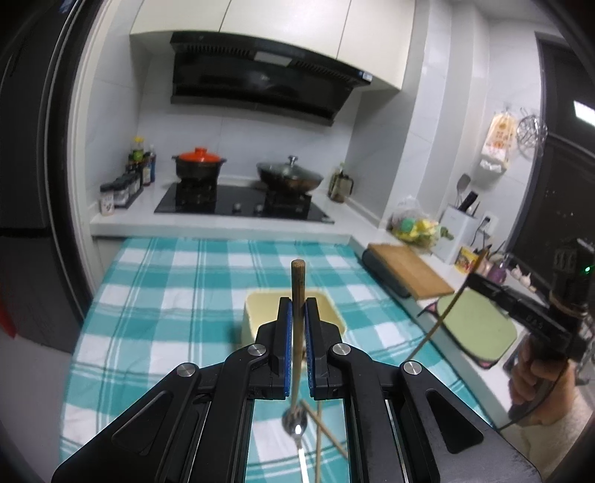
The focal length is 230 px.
How far does the camera sit from point <296, 240>? Reply in plain English. The distance between the lens and point <296, 240> is 0.86 m.
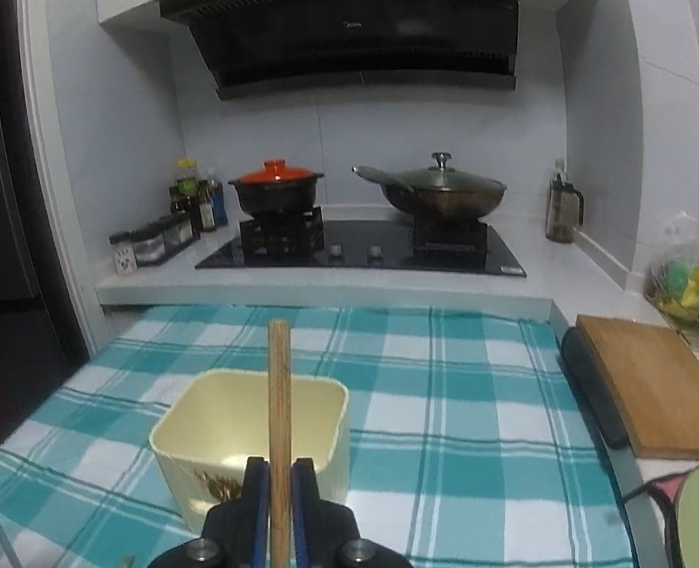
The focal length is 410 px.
How far does the camera sit from point <310, 239>? Reply in plain English. The distance between the lens and point <310, 239> is 1.03 m.
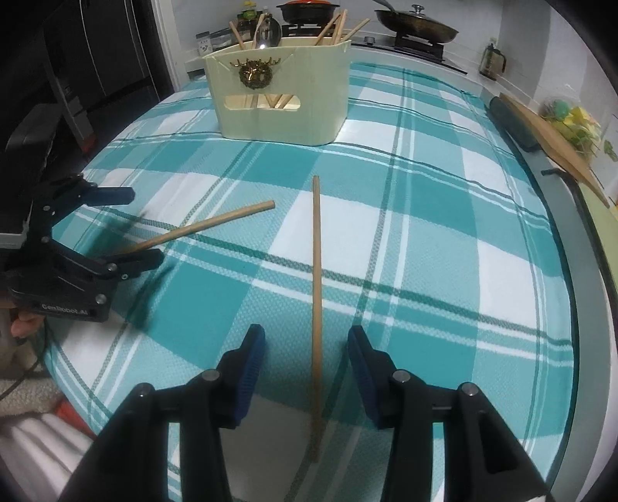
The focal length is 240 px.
How far does the camera sit from point <457, 365>? Reply in plain English. The distance between the lens and point <457, 365> is 0.13 m.
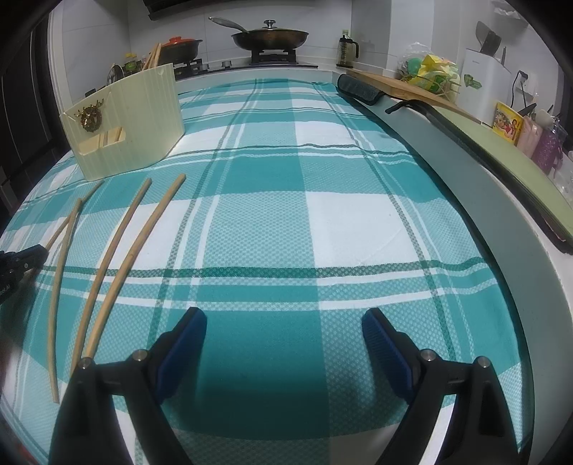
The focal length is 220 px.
How far does the camera sit from point <421, 347>? Reply in plain English. The distance between the lens and point <421, 347> is 0.10 m.
